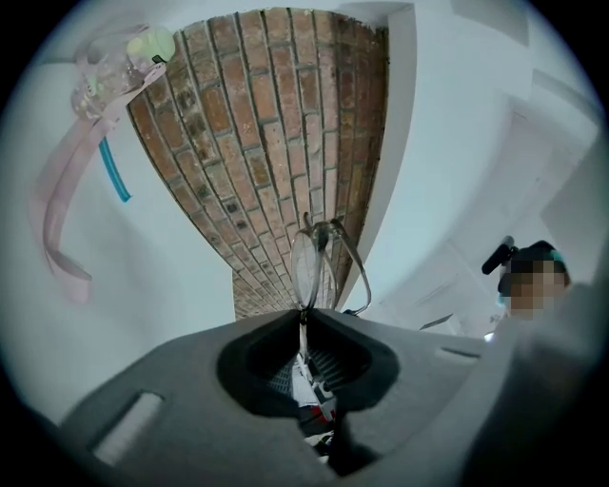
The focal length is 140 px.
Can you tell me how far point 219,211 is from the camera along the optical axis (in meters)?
0.42

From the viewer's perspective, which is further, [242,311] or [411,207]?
[242,311]

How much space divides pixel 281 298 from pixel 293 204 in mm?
844

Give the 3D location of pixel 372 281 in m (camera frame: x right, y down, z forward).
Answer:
(0.599, 0.344, 1.175)

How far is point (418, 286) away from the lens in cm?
212.9

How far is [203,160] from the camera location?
30.0 cm

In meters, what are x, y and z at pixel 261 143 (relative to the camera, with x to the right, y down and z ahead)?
(-0.116, -0.265, 0.330)

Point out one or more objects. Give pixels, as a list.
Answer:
- glasses [319, 264]

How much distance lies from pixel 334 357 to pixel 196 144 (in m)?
0.47

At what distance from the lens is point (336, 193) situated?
1.796ft

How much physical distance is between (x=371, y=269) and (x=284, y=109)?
96.3cm

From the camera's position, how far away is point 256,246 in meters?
0.60

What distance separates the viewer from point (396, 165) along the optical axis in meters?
0.37

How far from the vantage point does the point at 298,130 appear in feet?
1.11

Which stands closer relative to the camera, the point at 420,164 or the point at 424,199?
the point at 420,164

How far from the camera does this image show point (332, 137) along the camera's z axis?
15.01 inches

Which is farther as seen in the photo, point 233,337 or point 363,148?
point 363,148

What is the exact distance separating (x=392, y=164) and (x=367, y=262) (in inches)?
21.72
